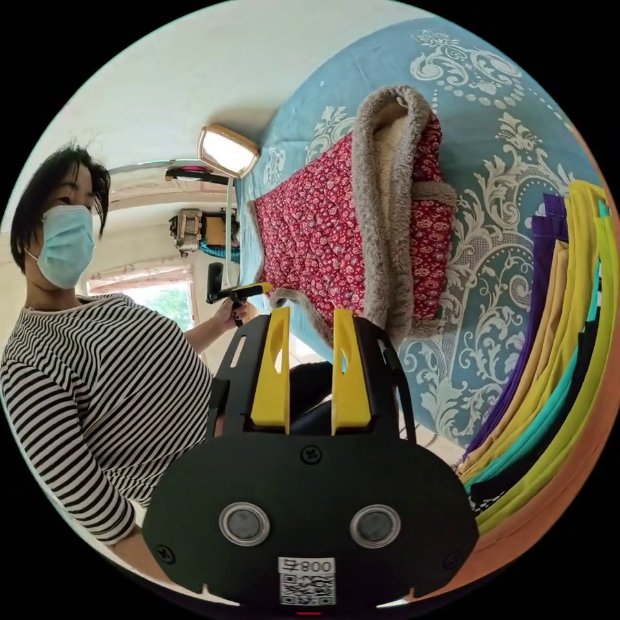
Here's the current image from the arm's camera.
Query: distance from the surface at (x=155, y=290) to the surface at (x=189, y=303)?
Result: About 69.1 cm.
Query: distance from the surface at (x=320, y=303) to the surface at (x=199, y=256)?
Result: About 312.8 cm.
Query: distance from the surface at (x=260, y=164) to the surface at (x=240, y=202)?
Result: About 38.6 cm.
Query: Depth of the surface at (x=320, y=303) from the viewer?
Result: About 34.5 cm.
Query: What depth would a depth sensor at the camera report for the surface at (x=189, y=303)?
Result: About 286.9 cm.
